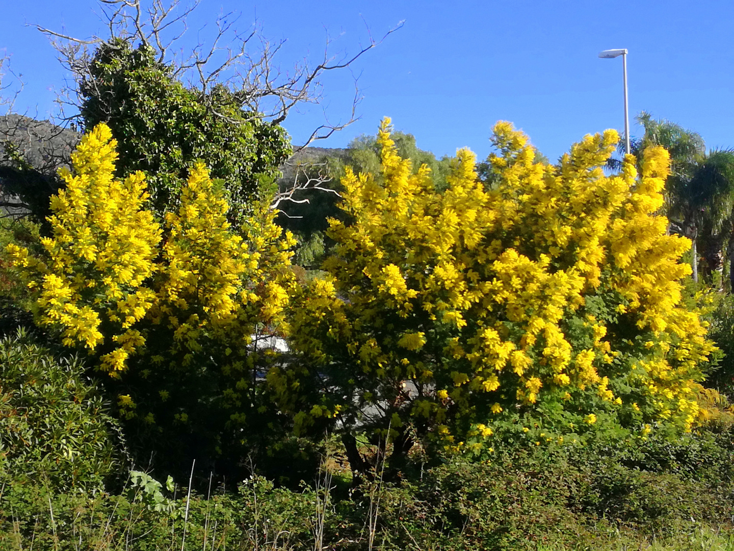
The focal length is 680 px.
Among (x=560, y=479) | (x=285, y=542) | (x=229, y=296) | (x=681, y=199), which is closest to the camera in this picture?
(x=285, y=542)

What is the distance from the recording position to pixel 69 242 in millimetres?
6715

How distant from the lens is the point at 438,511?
16.0ft

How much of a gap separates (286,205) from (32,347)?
980 inches

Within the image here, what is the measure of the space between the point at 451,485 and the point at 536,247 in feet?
8.27

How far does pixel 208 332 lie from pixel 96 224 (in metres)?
1.67

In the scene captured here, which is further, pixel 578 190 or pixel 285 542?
pixel 578 190

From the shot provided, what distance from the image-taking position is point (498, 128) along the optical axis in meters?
7.00

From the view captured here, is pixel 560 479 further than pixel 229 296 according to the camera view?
No

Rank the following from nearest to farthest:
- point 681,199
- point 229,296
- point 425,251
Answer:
point 425,251 → point 229,296 → point 681,199

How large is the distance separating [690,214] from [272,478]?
63.5 ft

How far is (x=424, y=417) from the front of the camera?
21.8ft

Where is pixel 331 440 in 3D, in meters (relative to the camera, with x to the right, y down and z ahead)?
(-0.36, 1.66, 6.89)

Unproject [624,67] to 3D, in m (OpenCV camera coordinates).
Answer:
(6.59, -5.31, 17.47)

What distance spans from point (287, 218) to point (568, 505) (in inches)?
1077

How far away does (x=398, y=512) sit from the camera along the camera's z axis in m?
4.87

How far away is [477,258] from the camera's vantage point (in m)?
6.51

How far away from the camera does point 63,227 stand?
22.2 feet

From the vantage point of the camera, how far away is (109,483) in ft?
21.6

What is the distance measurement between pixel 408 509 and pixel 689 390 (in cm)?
484

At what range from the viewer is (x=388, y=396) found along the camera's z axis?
6.83 meters

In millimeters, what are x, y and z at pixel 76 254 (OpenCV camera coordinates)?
(-2855, -208, 6707)

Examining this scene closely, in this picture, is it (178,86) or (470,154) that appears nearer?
(470,154)
